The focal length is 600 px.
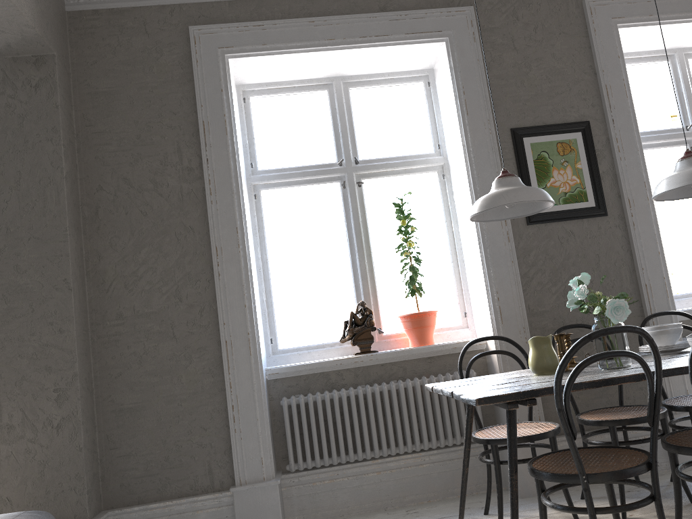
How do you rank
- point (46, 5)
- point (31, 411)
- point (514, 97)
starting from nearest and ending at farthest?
point (31, 411)
point (46, 5)
point (514, 97)

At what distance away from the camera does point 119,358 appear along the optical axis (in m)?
3.28

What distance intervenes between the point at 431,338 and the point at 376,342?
36 cm

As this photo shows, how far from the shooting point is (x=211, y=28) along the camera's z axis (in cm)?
359

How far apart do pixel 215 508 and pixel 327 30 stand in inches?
111

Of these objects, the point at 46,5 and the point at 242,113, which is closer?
the point at 46,5

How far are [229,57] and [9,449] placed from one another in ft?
7.99

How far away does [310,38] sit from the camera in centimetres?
365

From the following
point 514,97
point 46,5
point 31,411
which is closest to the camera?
point 31,411

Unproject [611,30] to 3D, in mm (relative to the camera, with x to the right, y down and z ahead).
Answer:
(1550, -1485, 3875)

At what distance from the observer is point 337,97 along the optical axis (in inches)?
159

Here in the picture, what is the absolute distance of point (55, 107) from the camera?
10.7 feet

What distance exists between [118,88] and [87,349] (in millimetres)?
1510

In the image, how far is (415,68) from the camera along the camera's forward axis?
4.09 metres

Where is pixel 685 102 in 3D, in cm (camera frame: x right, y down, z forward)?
(226, -113, 431)

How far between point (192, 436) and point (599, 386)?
216 cm

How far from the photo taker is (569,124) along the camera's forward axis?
3.76 metres

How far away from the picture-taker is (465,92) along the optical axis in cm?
370

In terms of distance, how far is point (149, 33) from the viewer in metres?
3.58

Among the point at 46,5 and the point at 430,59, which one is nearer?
the point at 46,5

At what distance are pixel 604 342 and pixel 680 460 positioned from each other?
5.15ft

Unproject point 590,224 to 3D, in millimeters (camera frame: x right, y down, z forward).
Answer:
(1346, -219, 3688)

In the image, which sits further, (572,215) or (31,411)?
(572,215)
